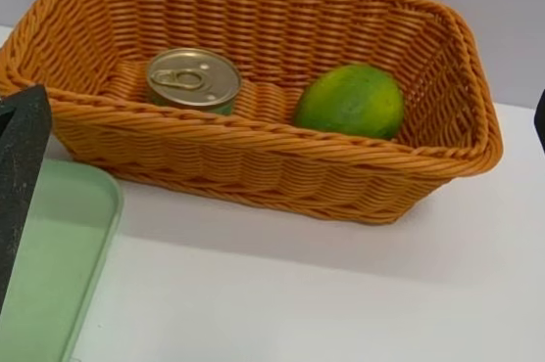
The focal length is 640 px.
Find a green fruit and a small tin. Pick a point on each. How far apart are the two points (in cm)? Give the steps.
Green fruit: at (351, 102), depth ~ 40.8 cm
Small tin: at (193, 78), depth ~ 44.6 cm
Offset in the image plane ~ 10.5 cm
Depth offset = 44.6 - 40.8 = 3.8 cm
Straight-line distance = sqrt(offset in the image plane**2 + depth offset**2) = sqrt(10.5**2 + 3.8**2) = 11.2 cm
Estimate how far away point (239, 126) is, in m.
0.351
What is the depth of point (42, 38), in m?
0.410
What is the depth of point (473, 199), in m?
0.471
